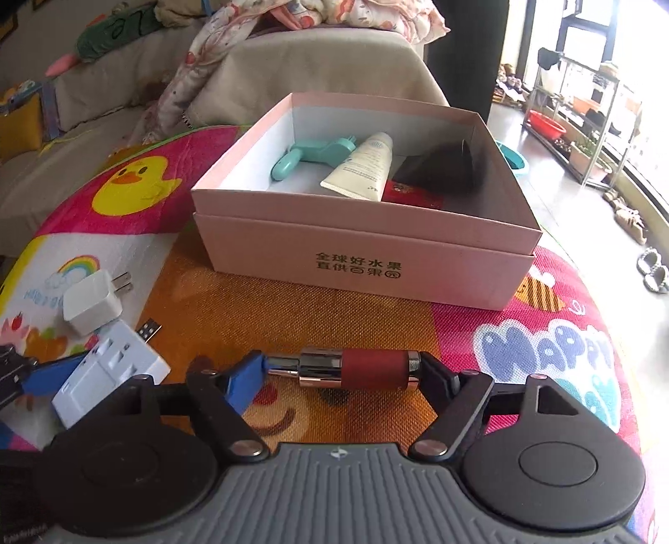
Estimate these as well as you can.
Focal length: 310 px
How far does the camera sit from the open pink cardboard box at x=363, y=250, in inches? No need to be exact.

~7 inches

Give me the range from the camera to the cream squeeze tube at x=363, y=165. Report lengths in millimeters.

~243 millimeters

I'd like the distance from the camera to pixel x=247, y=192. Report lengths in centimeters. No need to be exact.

~15 centimeters

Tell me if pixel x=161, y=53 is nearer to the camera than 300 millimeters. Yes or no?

no

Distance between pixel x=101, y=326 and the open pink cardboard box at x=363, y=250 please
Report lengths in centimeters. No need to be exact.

~19 centimeters

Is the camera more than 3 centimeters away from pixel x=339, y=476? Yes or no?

yes

